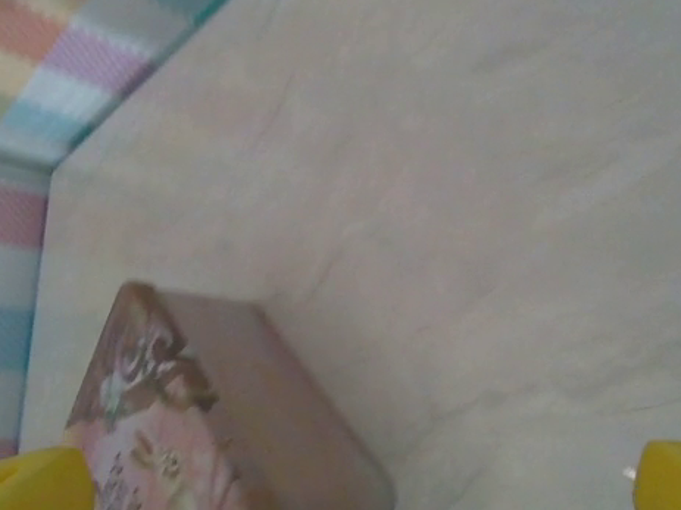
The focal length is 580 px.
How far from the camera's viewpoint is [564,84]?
240 mm

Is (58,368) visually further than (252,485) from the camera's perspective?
Yes

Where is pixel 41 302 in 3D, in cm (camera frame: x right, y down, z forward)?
(-38.0, 6.0, 73.9)

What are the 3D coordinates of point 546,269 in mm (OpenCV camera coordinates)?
(83, 6, 231)

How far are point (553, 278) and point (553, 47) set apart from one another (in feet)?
0.331

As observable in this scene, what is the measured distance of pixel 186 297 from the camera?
32.7 cm

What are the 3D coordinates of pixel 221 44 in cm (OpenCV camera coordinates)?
(-10.0, -17.6, 48.5)

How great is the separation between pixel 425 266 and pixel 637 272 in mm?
99

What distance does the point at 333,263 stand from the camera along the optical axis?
12.96 inches

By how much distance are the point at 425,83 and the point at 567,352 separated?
0.156m

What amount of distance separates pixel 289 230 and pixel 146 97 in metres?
0.311

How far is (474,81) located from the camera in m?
0.275

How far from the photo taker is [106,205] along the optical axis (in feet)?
2.044

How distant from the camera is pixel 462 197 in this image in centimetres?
26.9

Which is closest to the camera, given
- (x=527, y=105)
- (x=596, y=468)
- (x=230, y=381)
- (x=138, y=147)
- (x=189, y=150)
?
(x=596, y=468)

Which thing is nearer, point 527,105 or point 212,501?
point 212,501

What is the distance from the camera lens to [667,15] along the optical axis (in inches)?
8.36

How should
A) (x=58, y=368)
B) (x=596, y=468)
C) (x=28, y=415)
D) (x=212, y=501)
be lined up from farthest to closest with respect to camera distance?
(x=28, y=415) → (x=58, y=368) → (x=212, y=501) → (x=596, y=468)

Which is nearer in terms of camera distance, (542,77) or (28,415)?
(542,77)

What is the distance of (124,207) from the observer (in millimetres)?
582

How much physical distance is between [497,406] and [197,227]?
29.6 centimetres

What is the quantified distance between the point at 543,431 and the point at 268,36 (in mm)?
337

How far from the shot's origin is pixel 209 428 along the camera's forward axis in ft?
0.790
